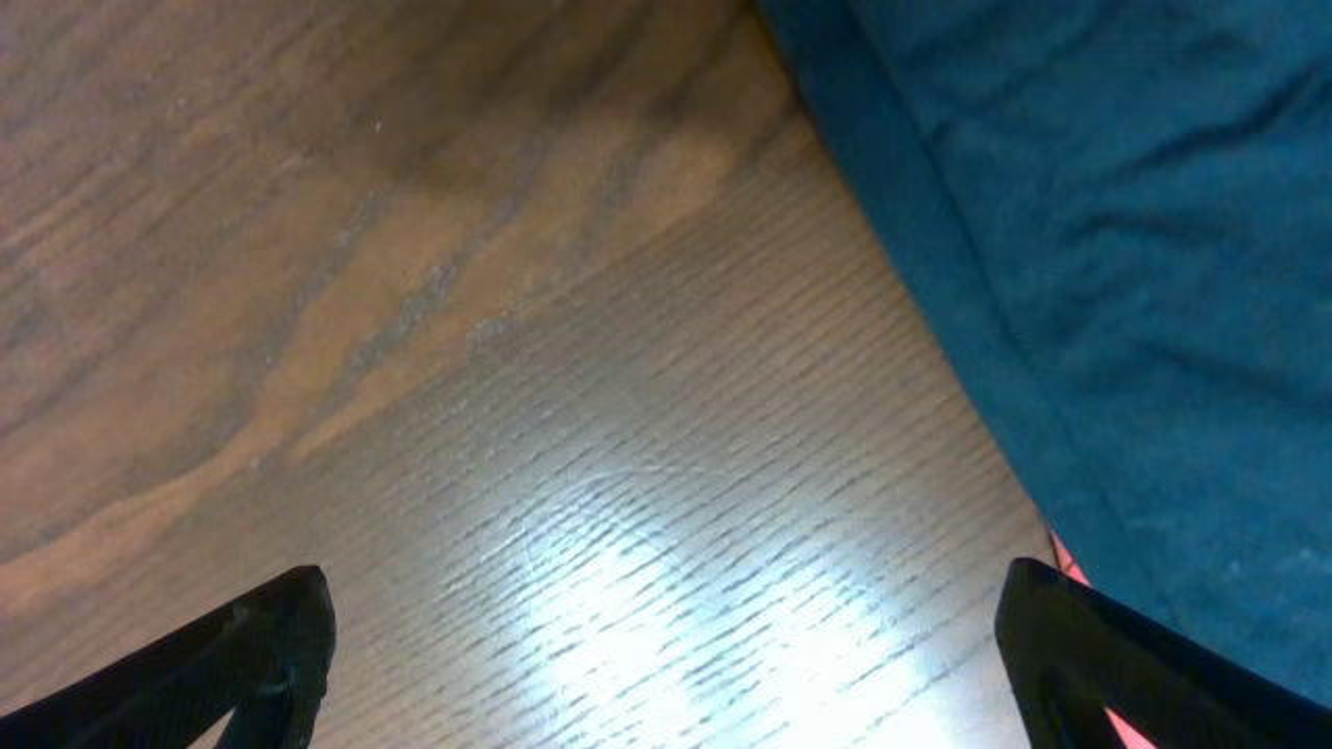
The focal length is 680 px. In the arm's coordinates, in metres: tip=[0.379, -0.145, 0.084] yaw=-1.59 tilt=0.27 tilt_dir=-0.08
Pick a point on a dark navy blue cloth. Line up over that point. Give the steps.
Dark navy blue cloth: at (1079, 142)
Where the gripper would land: (656, 442)
Offset right in the image ~ 0.101 m
Offset up in the image ~ 0.079 m
Image right, in the arm's axes = (cos(yaw), sin(yaw)) = (cos(-1.59), sin(-1.59)) = (-0.019, -1.000)
Image up, in the arm's axes = (-sin(yaw), cos(yaw)) = (1.000, -0.019)
Move = offset right * image right + offset up * image up = 0.101 * (-0.019, -1.000) + 0.079 * (1.000, -0.019) = (0.077, -0.103) m
New position = tip + move = (0.379, -0.145) + (0.077, -0.103) = (0.456, -0.248) m
Distance to move = sqrt(0.077**2 + (-0.103)**2) = 0.129 m
Lined up before the move (within 0.02 m)? 0.129 >= 0.02, so no
